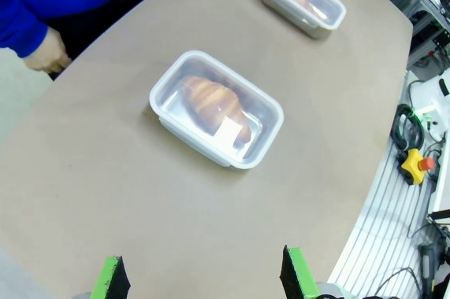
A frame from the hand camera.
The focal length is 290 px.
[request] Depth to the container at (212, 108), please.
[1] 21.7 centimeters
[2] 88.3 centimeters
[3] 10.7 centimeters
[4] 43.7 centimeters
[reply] 4
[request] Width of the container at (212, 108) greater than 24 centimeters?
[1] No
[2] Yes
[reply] 1
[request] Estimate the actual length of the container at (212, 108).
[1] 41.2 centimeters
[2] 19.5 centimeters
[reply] 2
